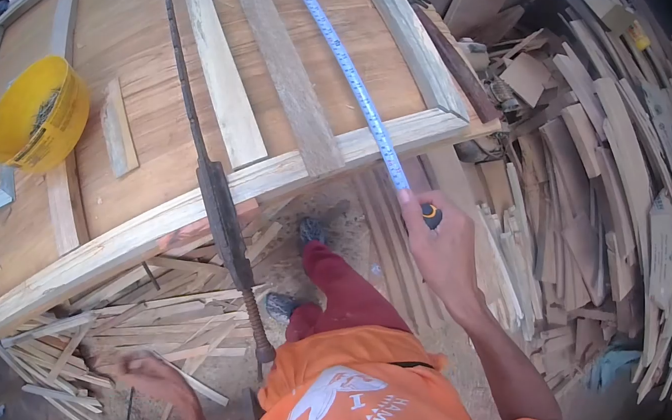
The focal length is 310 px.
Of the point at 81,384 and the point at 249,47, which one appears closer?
the point at 249,47

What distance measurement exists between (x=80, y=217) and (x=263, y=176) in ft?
0.947

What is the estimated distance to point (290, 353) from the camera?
1.602 ft

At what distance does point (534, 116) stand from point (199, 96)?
1752 millimetres

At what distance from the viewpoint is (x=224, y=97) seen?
14.58 inches

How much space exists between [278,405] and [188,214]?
0.294 metres

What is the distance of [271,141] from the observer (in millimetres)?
418

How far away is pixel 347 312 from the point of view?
0.641 metres

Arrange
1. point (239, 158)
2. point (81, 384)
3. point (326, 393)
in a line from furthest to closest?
point (81, 384) > point (239, 158) > point (326, 393)

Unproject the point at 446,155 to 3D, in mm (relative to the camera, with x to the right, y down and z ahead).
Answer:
(481, -245, 1271)

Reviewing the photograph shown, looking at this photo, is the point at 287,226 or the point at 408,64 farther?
the point at 287,226

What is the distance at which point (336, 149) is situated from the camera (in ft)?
1.227

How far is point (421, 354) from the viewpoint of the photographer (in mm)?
458

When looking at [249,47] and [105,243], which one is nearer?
[105,243]

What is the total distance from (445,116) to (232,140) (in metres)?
0.295

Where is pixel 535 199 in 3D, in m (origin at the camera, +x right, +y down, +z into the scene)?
(1.170, -0.101, 1.537)

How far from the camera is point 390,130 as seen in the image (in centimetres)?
40.4

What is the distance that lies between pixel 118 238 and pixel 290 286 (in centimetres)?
115.9

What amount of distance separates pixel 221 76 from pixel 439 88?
0.315m

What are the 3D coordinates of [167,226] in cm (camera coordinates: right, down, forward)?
(-20.2, 1.5, 33.0)

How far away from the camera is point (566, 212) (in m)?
1.253

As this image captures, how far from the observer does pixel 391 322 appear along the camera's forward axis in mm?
588

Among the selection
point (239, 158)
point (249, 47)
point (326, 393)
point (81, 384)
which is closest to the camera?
point (326, 393)
